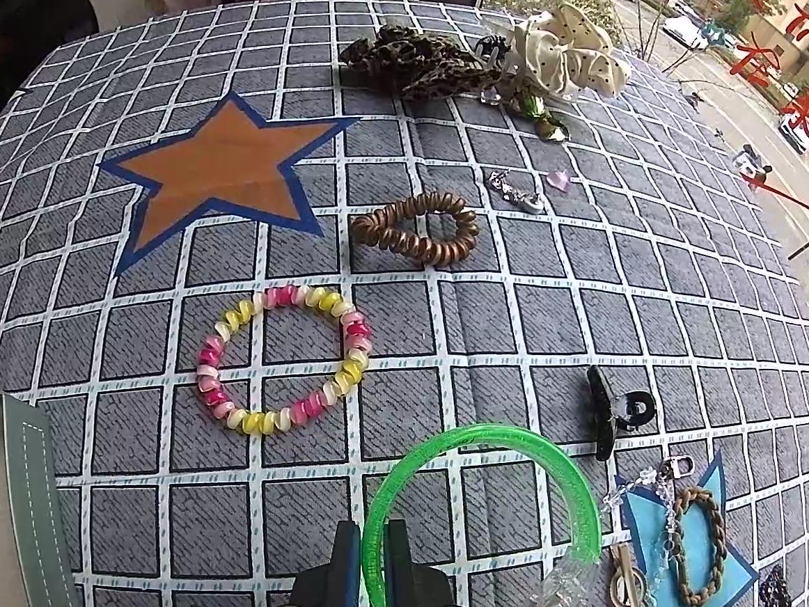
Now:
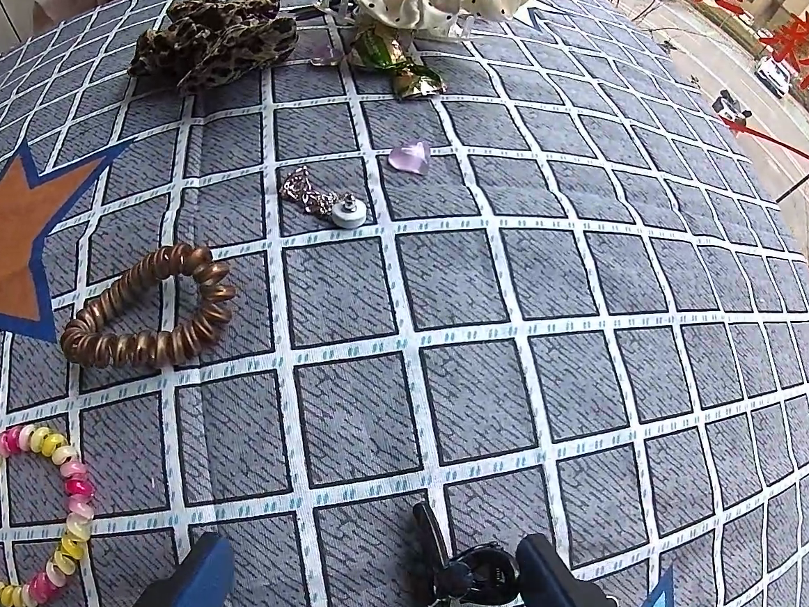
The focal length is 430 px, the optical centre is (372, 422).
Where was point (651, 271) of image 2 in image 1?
[695, 272]
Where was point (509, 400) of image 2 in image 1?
[625, 326]
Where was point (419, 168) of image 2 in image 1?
[564, 187]
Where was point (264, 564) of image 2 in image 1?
[501, 396]
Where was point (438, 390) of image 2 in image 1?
[590, 312]
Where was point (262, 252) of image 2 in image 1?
[484, 215]
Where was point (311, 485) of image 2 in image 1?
[527, 352]
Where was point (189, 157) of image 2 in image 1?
[413, 143]
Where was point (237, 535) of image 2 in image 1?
[484, 376]
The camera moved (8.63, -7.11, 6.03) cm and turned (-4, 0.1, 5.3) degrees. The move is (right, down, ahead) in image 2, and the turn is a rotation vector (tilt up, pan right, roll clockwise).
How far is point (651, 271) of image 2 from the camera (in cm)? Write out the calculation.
Match in image 1: (695, 272)
Lens distortion: too large to triangulate
Depth by eye ≈ 15.1 cm
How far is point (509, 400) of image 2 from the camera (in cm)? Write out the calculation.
Match in image 1: (625, 326)
Lens distortion: too large to triangulate
Depth by eye ≈ 13.5 cm
